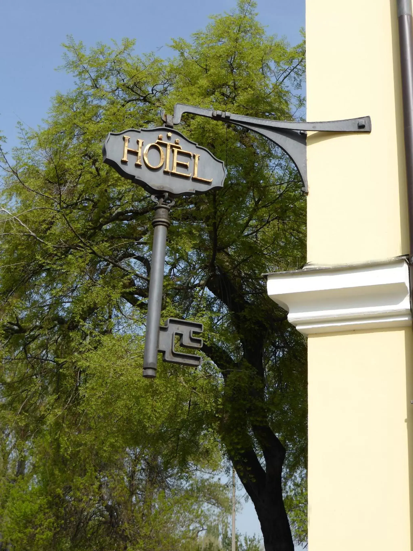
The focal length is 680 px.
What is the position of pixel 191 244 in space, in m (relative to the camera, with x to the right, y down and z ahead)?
(-0.26, -0.55, 11.84)

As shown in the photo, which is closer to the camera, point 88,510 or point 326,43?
point 326,43

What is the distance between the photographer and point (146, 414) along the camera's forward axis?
10.6 metres

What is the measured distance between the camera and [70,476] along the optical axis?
49.0 ft

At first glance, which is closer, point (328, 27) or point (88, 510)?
point (328, 27)

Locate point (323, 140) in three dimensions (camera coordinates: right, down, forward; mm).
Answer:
(771, -890, 4461)

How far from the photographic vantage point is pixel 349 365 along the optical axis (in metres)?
3.76

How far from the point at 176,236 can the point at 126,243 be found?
1283 mm

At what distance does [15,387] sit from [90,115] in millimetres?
5739

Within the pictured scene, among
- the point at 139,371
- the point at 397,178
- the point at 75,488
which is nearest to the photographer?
the point at 397,178

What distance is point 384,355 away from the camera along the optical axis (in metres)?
3.70

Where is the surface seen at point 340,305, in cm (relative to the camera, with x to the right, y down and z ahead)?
(77, 17, 388)

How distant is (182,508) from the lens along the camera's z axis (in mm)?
17797

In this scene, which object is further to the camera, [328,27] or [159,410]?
[159,410]

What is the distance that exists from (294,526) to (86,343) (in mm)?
7044

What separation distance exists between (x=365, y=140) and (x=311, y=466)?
6.70 ft

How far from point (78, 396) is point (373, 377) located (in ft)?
31.2

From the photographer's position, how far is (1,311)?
1268 cm

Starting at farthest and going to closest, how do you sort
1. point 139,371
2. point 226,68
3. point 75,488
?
point 75,488
point 226,68
point 139,371

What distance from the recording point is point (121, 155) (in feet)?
13.1

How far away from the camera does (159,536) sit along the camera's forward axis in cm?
1716

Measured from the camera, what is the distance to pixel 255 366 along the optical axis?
13.0 metres

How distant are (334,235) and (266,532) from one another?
400 inches
